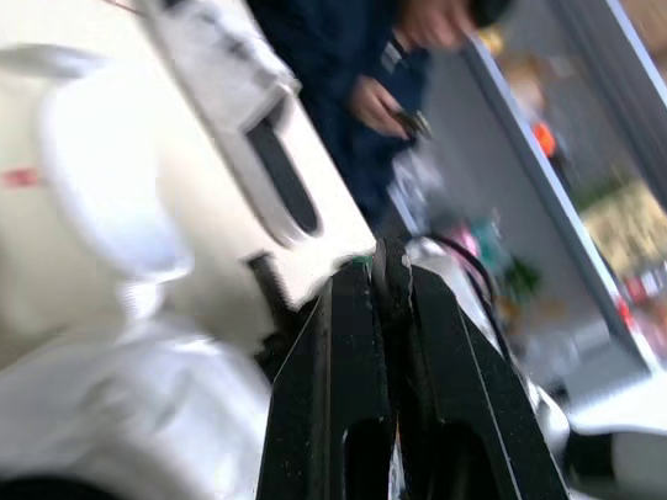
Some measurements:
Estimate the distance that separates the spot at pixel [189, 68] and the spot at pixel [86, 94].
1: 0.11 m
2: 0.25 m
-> 2
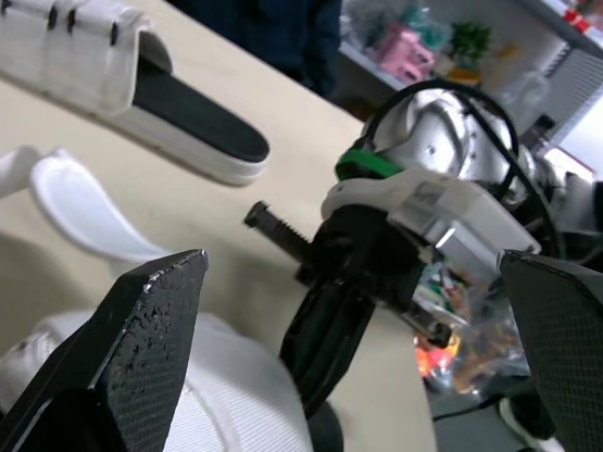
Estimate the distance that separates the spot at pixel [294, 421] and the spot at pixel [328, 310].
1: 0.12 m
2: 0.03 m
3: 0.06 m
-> 3
